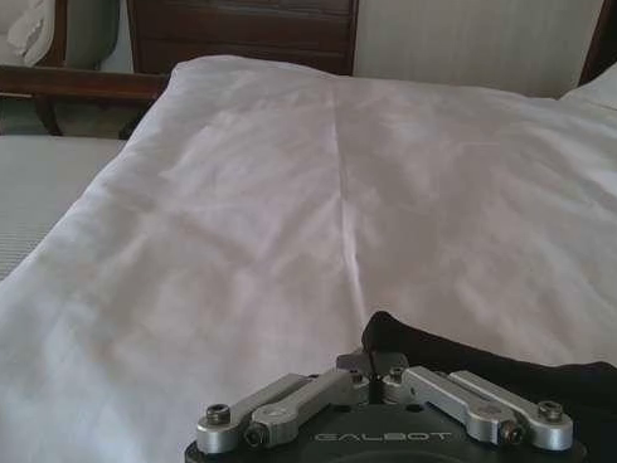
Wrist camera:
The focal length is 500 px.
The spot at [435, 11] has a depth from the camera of 2.851 m.
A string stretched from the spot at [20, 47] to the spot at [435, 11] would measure 2.133 m.
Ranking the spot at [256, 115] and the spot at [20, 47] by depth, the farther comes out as the spot at [20, 47].
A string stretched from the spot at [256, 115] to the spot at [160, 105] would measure 0.206 m.
